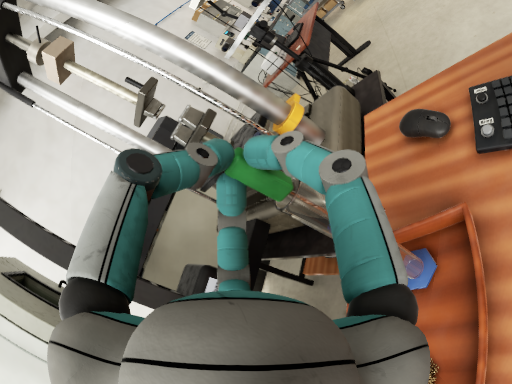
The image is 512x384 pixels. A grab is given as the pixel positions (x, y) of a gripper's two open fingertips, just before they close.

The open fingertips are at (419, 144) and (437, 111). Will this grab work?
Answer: Yes

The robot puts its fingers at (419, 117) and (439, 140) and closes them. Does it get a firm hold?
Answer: No

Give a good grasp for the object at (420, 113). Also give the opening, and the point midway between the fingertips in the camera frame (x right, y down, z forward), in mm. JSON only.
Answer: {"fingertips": [[419, 146], [433, 109]], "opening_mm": 86, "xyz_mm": [314, -118, 343]}

